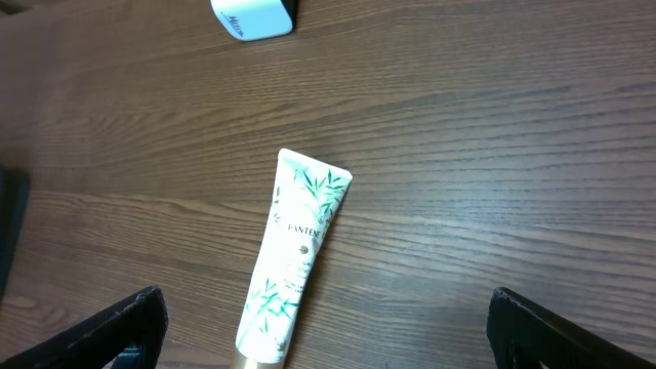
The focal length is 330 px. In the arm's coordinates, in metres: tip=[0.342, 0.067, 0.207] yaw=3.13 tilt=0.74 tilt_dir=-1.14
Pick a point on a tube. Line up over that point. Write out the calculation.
Tube: at (311, 185)
Where the gripper would land: (414, 275)
Error right in the picture ≈ -0.084 m
Error up in the picture ≈ 0.079 m
Picture right, in the arm's axes = (cos(yaw), sin(yaw)) = (cos(3.13), sin(3.13)) = (-1.000, 0.012)
Picture up, in the arm's axes = (-sin(yaw), cos(yaw)) = (-0.012, -1.000)
Move = error right × picture right + error up × picture up = -0.084 × (-1.000, 0.012) + 0.079 × (-0.012, -1.000) = (0.083, -0.080) m
New position = tip + move = (0.342, 0.067) + (0.083, -0.080) = (0.425, -0.013) m
Length of the move = √(0.083² + (-0.080)²) = 0.115 m
Already lined up (within 0.02 m)? 0.115 ≥ 0.02, so no
